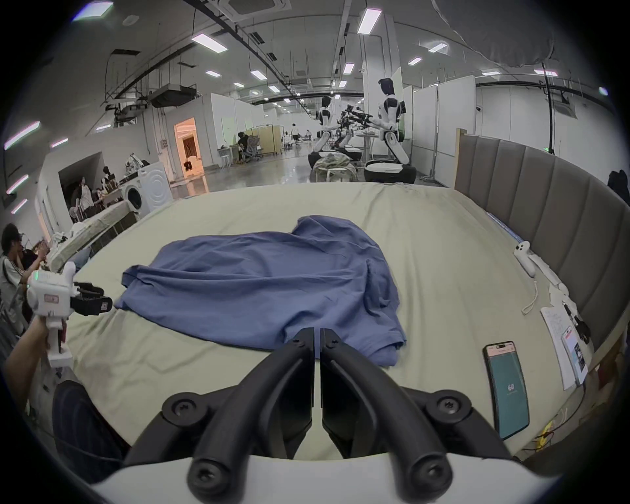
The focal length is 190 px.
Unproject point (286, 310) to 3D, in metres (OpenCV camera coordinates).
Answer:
(-0.045, 0.092, 0.285)

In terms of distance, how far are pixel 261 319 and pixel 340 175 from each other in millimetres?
1368

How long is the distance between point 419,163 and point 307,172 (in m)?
2.364

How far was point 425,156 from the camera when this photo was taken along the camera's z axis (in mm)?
2808

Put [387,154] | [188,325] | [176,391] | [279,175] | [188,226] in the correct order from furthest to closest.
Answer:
[387,154] > [279,175] > [188,226] > [188,325] > [176,391]

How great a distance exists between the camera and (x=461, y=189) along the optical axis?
2.600ft

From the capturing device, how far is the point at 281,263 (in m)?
0.389

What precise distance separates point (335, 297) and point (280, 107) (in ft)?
27.816

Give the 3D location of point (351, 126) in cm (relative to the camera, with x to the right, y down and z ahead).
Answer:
(90.9, -314.3, 393.3)

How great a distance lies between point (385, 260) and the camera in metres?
0.377

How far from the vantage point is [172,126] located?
15.571 ft

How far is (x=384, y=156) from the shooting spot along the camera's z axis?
4.721 m

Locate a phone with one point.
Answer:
[507, 385]

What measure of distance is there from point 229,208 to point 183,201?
0.539 m

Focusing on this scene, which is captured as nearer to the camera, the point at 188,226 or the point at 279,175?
the point at 188,226

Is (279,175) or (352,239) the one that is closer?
(352,239)

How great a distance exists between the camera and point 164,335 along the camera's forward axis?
242mm

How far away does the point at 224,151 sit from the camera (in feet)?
18.944
